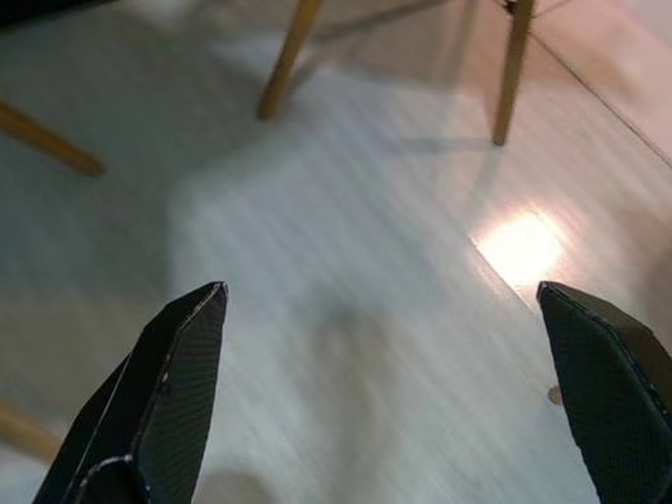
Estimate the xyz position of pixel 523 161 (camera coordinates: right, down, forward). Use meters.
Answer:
(0.283, -0.137, 0.777)

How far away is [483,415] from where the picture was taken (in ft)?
2.034

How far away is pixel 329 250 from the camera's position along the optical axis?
66.2 cm

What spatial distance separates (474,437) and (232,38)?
2.166 ft

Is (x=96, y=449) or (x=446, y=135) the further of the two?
(x=446, y=135)

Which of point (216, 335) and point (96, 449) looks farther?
point (216, 335)

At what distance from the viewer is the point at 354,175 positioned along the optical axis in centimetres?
71.6

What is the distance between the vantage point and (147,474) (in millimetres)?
71

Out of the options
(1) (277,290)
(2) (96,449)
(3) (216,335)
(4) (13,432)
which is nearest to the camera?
(2) (96,449)

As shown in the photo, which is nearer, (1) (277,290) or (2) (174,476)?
(2) (174,476)

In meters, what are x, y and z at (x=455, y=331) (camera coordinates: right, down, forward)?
(0.150, 0.099, 0.652)

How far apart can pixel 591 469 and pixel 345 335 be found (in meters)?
0.539

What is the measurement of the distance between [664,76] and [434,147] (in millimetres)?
486

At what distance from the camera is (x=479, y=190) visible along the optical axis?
29.17 inches

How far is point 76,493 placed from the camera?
6.2cm

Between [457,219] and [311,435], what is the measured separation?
342 mm

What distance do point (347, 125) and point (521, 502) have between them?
529 mm

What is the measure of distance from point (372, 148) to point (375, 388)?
33.3 centimetres

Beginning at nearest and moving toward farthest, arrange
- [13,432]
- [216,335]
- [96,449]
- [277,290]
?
[96,449]
[216,335]
[13,432]
[277,290]

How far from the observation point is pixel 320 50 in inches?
31.43

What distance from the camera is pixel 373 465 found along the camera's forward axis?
0.575 meters

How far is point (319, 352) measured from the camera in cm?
61.0

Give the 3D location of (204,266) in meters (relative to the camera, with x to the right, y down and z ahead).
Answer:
(-0.158, 0.016, 0.627)
